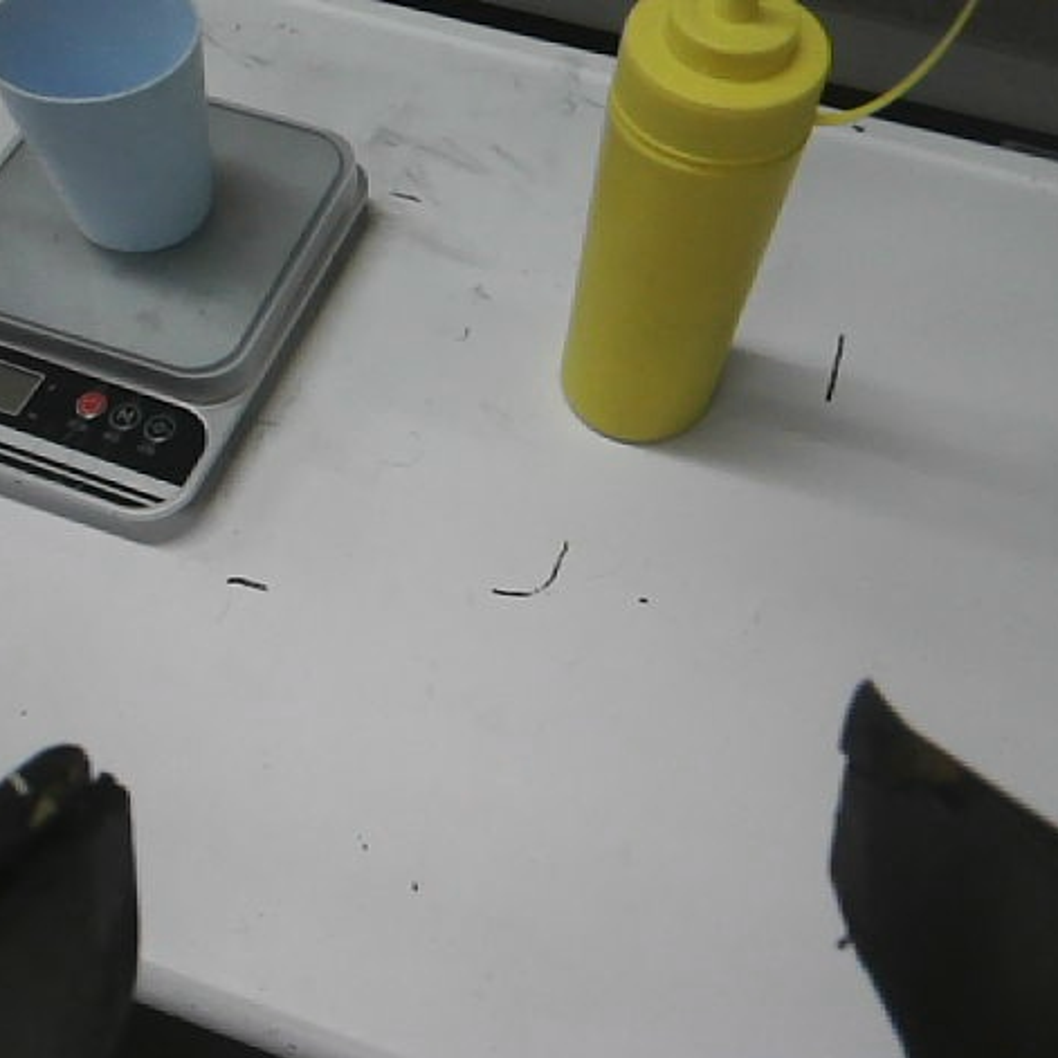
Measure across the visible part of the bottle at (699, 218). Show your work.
Physical size ≈ 5.9 cm
Edges: (591, 196), (769, 233)
Size in the image = √((769 − 591)² + (233 − 196)²) = 182 px
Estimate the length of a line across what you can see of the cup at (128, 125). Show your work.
Physical size ≈ 6.5 cm
Edges: (19, 125), (207, 125)
Size in the image = 207 − 19 = 188 px
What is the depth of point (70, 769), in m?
0.103
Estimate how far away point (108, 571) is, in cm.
41.5
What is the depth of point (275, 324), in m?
0.441
